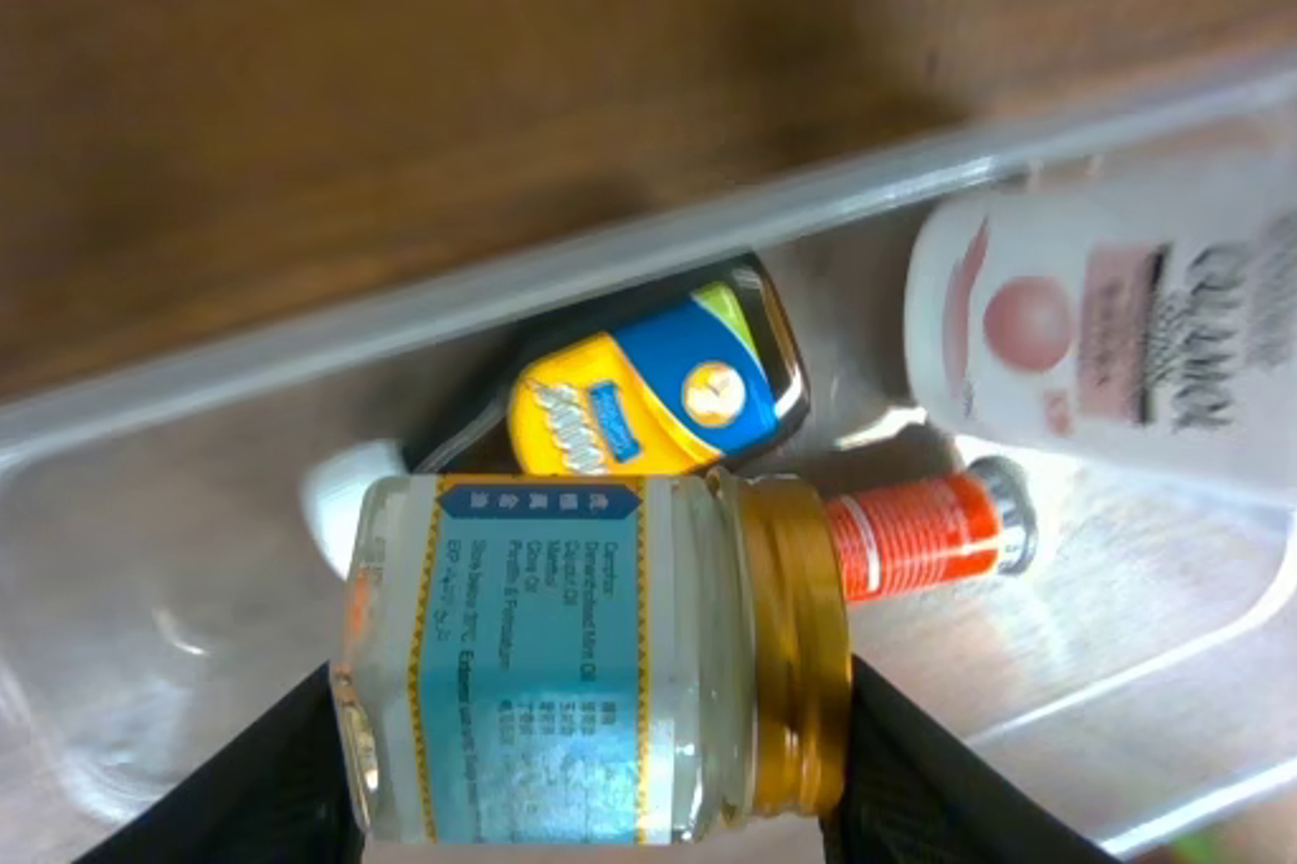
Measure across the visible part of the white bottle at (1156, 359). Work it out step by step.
Physical size ≈ 6.2 cm
Edges: (1156, 165), (1156, 472)
Apparent size = 472 - 165 = 307 px
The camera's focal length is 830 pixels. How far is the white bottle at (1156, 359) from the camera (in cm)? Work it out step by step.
Depth = focal length × physical size / apparent size = 830 × 6.2 / 307 = 16.8 cm
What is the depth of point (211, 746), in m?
0.215
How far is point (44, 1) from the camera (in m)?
0.172
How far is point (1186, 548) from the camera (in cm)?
26.6
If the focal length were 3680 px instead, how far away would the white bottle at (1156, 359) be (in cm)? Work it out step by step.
Depth = focal length × physical size / apparent size = 3680 × 6.2 / 307 = 74.3 cm
